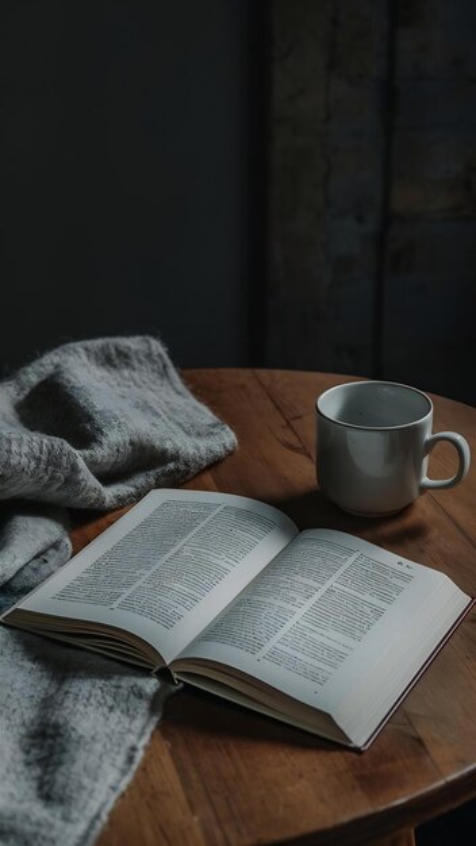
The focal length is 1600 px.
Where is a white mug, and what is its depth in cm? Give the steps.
Position in the image: (379, 446)
Opposite edges: (317, 418), (457, 483)
Apparent span = sqrt((457 - 317)^2 + (483 - 418)^2) = 154 px
Real span ≈ 11.2 cm
Depth = focal length * real span / apparent span = 1600 * 11.2 / 154 = 116.4 cm
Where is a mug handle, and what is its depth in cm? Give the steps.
Position in the image: (461, 456)
Opposite edges: (440, 487), (456, 433)
Apparent span = sqrt((456 - 440)^2 + (487 - 433)^2) = 56 px
Real span ≈ 4.1 cm
Depth = focal length * real span / apparent span = 1600 * 4.1 / 56 = 117.1 cm
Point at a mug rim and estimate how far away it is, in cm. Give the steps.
Position in the image: (373, 383)
Opposite edges: (315, 403), (432, 406)
Apparent span = sqrt((432 - 315)^2 + (406 - 403)^2) = 117 px
Real span ≈ 8.9 cm
Depth = focal length * real span / apparent span = 1600 * 8.9 / 117 = 121.7 cm
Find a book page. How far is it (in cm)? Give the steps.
Position in the image: (326, 619)
Opposite edges: (175, 662), (456, 587)
Apparent span = sqrt((456 - 175)^2 + (662 - 587)^2) = 291 px
Real span ≈ 18.7 cm
Depth = focal length * real span / apparent span = 1600 * 18.7 / 291 = 102.8 cm
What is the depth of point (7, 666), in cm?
100.3
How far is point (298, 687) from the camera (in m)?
0.961
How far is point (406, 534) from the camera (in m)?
1.142
